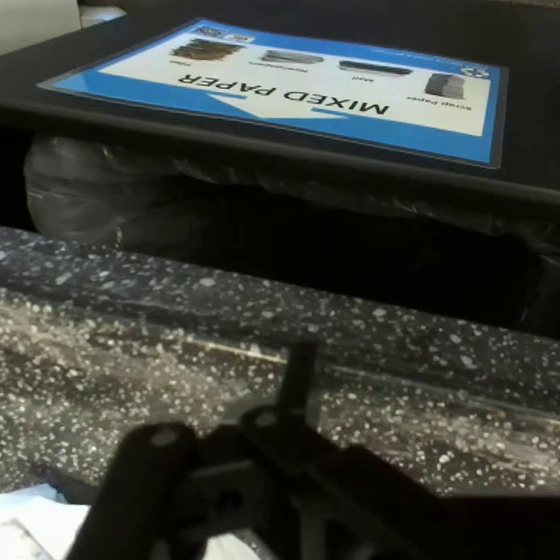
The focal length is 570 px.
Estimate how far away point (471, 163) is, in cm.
32.4
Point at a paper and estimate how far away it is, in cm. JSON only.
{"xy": [416, 102], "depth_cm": 40.1}
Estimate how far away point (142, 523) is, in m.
0.082
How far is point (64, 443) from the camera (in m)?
0.222
